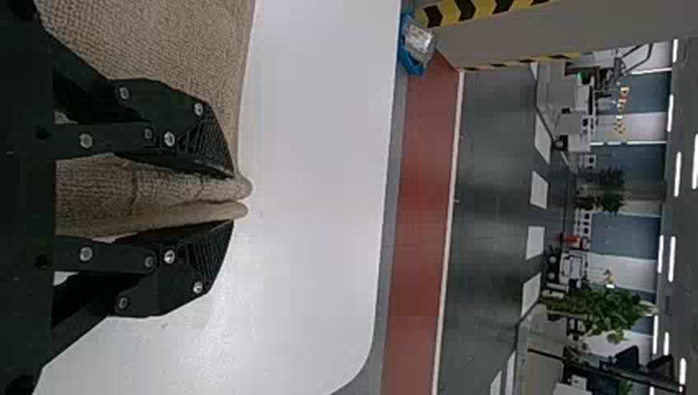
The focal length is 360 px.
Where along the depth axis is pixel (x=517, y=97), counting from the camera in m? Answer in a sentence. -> Pixel (x=517, y=97) sits 4.7 m from the camera.
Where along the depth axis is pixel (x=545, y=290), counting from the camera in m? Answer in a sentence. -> Pixel (x=545, y=290) sits 8.0 m from the camera.
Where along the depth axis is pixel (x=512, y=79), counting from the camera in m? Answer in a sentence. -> Pixel (x=512, y=79) sits 4.4 m from the camera.
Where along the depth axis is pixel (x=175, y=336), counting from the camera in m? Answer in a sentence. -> Pixel (x=175, y=336) sits 0.2 m from the camera.
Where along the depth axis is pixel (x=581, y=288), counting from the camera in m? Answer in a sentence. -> Pixel (x=581, y=288) sits 8.1 m from the camera.
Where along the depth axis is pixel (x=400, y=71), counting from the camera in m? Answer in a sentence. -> Pixel (x=400, y=71) sits 2.1 m from the camera.
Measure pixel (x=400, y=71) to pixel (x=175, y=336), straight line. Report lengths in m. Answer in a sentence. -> The distance from pixel (x=400, y=71) to pixel (x=175, y=336) is 2.1 m.
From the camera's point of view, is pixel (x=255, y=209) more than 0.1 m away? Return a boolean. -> True
